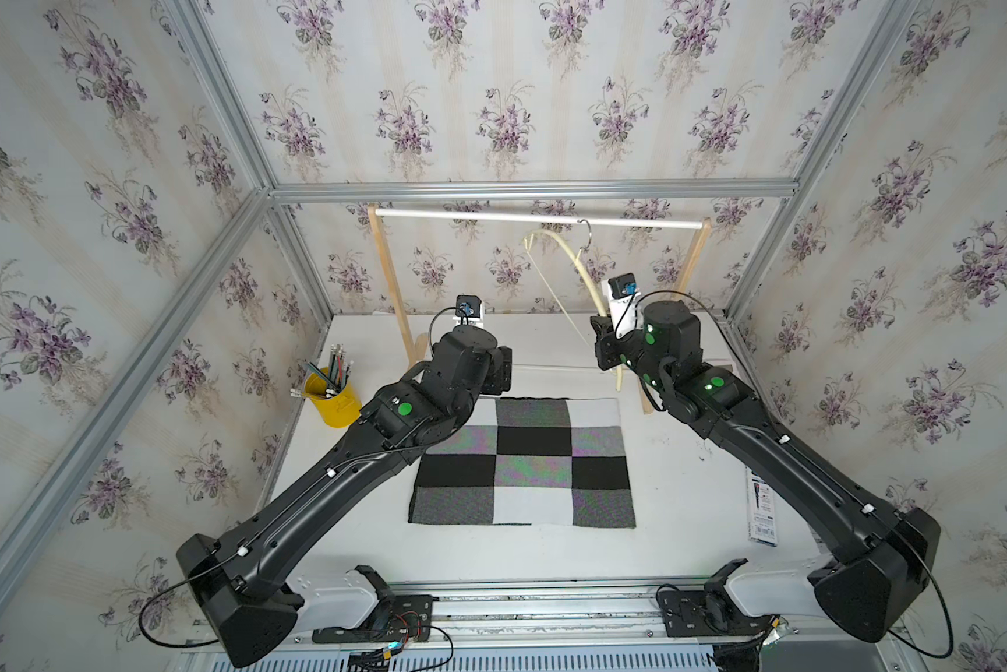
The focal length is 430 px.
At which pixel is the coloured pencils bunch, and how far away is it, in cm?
(335, 382), 96.2 cm
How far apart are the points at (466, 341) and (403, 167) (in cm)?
65.0
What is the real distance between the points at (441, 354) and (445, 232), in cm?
67.4
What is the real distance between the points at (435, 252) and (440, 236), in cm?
4.9
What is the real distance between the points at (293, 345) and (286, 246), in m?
0.25
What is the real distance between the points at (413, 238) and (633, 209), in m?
0.56
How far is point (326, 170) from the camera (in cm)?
95.7
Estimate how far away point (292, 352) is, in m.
1.11
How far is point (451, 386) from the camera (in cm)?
48.8
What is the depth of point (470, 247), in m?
1.12
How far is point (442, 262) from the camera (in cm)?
115.2
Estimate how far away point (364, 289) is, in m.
1.22
